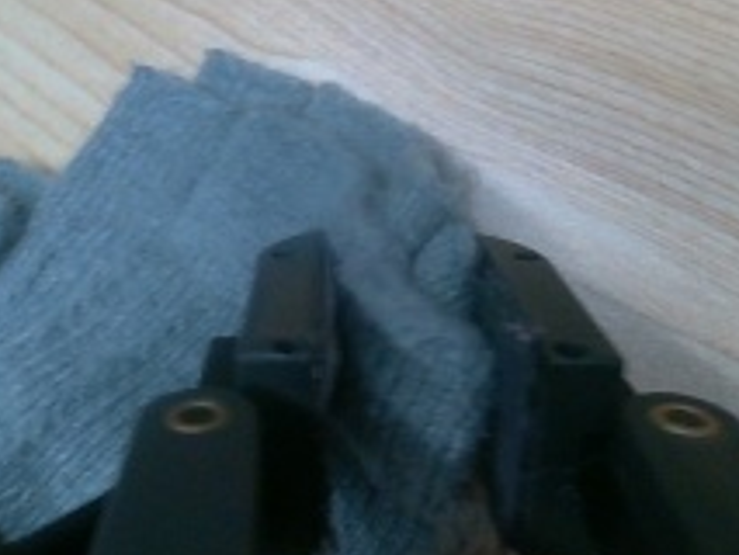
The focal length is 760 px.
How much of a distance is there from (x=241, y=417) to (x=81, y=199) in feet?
0.191

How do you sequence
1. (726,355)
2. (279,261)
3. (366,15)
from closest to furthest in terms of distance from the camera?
(279,261)
(726,355)
(366,15)

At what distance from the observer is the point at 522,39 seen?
13.6cm

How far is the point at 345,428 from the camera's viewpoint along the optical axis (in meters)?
0.086

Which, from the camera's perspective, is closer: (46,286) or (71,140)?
(46,286)

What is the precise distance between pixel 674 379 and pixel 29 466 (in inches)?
3.47

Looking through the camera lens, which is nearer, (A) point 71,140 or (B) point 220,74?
(B) point 220,74

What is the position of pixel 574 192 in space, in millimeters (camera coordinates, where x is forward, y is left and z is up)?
(123, -33, 14)

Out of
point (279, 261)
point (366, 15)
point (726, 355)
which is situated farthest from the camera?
point (366, 15)

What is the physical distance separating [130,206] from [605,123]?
78 millimetres

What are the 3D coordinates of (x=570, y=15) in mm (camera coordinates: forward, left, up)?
(136, -36, 47)

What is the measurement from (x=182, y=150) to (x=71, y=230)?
2.0cm

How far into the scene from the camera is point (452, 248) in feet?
0.319

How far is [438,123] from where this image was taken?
0.434 feet

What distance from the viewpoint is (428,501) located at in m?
0.083

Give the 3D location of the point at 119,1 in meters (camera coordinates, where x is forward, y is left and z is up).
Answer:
(0.158, 0.054, 0.059)

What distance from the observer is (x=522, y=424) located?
2.98 inches

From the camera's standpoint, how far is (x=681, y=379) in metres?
0.110

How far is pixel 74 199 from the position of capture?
4.37 inches

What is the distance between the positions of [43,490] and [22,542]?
0.112 ft

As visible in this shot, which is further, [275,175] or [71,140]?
[71,140]

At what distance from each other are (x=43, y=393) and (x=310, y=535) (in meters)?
0.043

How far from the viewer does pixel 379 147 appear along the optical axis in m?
0.107
